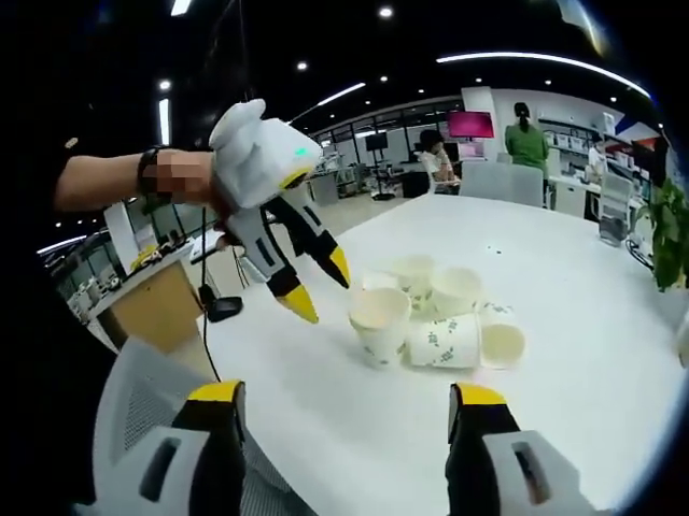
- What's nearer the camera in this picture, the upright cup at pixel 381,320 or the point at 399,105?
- The upright cup at pixel 381,320.
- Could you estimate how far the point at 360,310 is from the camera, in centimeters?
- 27.0 centimeters.
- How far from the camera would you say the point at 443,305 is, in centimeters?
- 27.1 centimeters.
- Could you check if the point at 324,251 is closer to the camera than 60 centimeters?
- Yes.
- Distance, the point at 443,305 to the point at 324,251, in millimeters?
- 165 millimeters.
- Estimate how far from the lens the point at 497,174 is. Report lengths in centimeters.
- 83.6 centimeters.
